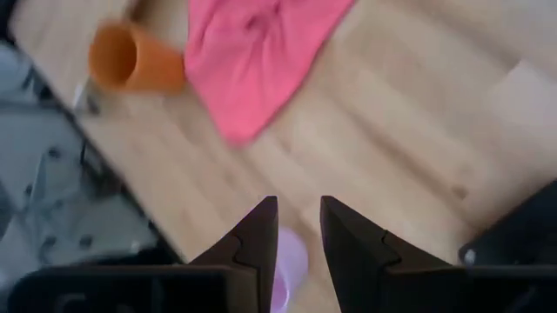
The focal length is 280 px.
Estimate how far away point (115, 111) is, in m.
0.48
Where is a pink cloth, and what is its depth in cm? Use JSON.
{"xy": [256, 39], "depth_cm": 35.2}
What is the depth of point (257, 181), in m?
0.38
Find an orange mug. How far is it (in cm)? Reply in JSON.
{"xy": [128, 61], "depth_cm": 39.1}
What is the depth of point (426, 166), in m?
0.30
